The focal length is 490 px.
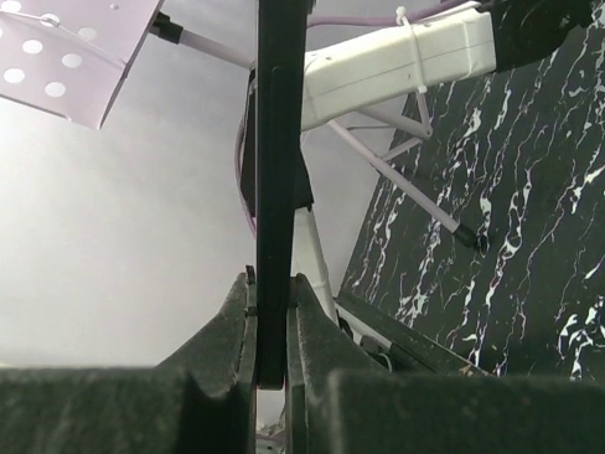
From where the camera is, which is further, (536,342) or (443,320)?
(443,320)

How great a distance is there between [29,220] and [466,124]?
0.699 metres

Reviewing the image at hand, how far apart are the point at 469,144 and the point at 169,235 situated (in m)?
0.510

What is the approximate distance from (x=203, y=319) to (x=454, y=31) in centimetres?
65.7

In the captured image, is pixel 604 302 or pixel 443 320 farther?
pixel 443 320

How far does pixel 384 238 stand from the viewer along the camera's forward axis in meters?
0.796

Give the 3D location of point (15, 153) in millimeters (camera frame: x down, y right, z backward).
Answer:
(-120, -467, -763)

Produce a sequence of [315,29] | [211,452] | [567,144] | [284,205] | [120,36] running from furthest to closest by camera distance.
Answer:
[315,29], [120,36], [567,144], [284,205], [211,452]

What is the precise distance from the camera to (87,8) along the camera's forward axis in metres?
0.543

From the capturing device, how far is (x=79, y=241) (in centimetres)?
80.5

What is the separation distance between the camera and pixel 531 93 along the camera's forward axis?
578 millimetres

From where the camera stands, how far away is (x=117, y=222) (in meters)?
0.819

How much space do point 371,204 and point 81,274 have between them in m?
0.522

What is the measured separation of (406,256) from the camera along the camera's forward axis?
0.717 metres

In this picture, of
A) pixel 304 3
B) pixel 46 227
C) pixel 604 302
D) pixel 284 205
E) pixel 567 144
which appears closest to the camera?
pixel 304 3

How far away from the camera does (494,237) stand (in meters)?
0.556

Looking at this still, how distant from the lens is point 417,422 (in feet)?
0.107

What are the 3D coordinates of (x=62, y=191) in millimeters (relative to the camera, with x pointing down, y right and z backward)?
(-59, -401, -789)

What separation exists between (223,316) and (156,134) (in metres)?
0.775

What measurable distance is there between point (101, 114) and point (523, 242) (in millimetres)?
455

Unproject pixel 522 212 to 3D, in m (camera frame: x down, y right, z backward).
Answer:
(-0.015, 0.234, -0.527)

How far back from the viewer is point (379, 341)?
2.340ft
